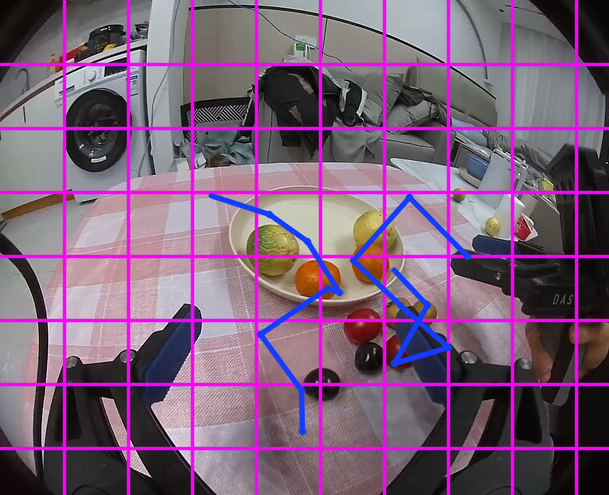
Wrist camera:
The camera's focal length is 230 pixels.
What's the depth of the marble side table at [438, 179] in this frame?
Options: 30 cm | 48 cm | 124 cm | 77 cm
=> 77 cm
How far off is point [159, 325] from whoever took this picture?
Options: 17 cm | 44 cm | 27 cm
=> 17 cm
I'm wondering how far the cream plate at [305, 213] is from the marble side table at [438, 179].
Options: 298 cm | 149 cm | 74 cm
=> 74 cm
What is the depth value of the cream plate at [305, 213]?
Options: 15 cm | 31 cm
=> 31 cm
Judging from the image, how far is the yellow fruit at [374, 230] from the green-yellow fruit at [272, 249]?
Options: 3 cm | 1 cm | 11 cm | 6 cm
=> 11 cm
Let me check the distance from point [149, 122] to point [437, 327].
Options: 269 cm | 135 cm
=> 135 cm
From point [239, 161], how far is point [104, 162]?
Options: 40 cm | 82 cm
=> 82 cm
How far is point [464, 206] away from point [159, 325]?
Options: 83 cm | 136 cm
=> 83 cm
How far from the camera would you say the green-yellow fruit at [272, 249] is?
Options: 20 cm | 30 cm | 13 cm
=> 20 cm
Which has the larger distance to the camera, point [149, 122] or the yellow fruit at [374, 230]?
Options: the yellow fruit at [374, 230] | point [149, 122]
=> point [149, 122]
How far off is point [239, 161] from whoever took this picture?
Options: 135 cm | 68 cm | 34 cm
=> 135 cm
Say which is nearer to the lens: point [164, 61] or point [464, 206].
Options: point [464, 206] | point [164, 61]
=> point [464, 206]
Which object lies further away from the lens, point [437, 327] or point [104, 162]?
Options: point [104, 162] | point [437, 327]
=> point [104, 162]
